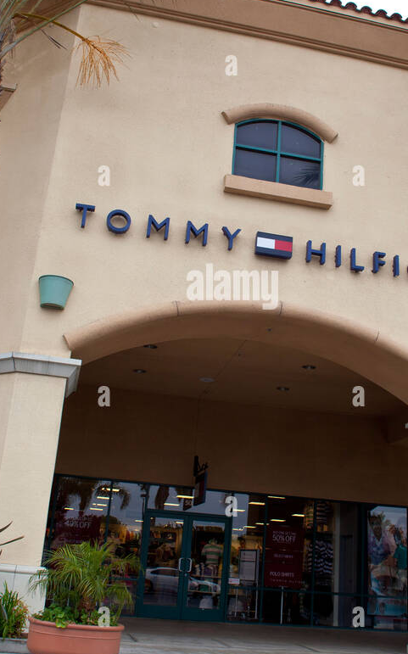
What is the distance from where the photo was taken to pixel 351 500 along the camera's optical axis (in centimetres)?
1897

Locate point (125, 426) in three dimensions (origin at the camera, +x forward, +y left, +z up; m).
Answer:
(18.53, 1.74, -2.22)

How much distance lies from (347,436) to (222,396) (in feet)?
10.4

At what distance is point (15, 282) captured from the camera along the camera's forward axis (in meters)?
11.9

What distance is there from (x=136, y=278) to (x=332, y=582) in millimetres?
10169

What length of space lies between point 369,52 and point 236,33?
2.40 metres

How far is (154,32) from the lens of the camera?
1364 centimetres

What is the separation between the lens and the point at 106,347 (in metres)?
12.5

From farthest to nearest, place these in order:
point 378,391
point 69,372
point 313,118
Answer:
point 378,391 > point 313,118 > point 69,372

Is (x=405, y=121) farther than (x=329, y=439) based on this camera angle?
No

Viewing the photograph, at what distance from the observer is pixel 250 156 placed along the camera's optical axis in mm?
13535

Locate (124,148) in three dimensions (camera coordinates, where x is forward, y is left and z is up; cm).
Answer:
(1281, 123, 277)

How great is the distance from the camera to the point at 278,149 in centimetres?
1365

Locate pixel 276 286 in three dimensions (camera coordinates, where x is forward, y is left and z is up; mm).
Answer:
(12703, -1115, 630)

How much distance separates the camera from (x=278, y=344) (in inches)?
577

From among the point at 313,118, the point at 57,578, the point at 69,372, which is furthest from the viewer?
the point at 313,118

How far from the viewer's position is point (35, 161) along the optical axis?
1266cm

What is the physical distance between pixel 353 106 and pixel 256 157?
208 cm

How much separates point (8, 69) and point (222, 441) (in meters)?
9.29

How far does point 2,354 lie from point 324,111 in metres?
6.76

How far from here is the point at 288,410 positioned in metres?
19.4

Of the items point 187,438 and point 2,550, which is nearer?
point 2,550

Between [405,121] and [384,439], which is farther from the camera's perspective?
[384,439]
